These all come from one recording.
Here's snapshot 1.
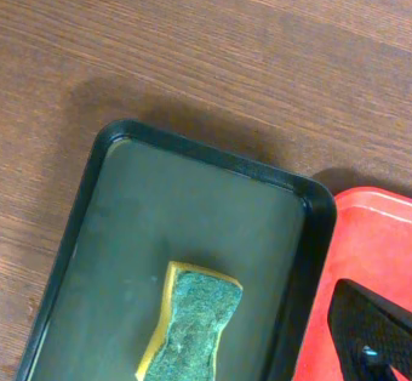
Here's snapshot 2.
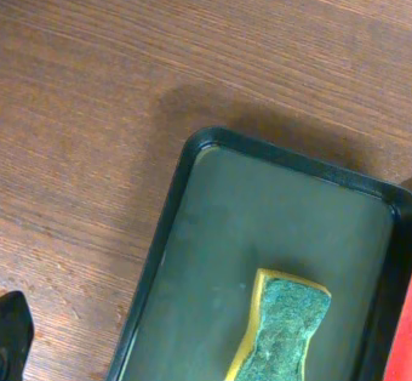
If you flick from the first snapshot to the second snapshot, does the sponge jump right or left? right
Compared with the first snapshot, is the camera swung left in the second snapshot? yes
